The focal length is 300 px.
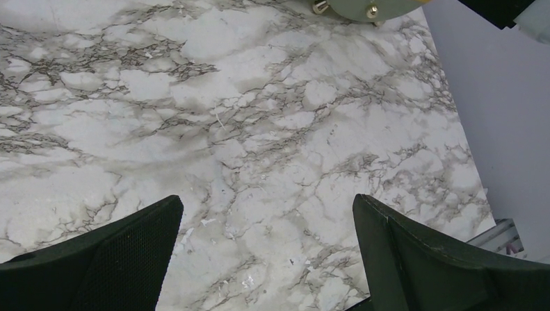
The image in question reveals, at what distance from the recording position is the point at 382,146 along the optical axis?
0.545m

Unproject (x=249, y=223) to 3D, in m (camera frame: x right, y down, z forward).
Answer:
(-0.034, 0.089, 0.394)

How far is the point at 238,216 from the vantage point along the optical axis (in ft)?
1.279

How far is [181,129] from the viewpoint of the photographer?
385 mm

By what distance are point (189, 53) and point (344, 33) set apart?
307 mm

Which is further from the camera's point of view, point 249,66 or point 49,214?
point 249,66

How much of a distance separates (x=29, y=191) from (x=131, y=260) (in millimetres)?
282

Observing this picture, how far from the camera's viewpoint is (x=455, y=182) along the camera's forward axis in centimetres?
62.0

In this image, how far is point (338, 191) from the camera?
473 mm

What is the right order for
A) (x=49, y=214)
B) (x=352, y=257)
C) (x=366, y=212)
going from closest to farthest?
1. (x=366, y=212)
2. (x=49, y=214)
3. (x=352, y=257)

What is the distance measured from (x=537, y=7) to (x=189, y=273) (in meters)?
0.376

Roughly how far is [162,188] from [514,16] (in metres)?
0.350

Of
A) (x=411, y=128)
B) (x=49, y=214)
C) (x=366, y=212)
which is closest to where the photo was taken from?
(x=366, y=212)

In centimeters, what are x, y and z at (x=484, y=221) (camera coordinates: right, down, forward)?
(45.3, 14.2, 63.3)

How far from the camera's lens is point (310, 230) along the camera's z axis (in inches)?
17.04

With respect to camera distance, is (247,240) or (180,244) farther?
(247,240)

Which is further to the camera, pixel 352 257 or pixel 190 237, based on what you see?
pixel 352 257

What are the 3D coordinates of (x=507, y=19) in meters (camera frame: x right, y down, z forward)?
(0.138, -0.081, 0.176)

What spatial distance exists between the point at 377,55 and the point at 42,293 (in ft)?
2.097

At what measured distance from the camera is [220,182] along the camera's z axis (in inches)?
15.35

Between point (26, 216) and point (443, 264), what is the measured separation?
0.361m

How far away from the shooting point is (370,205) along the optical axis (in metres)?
0.125

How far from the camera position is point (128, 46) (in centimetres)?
38.0
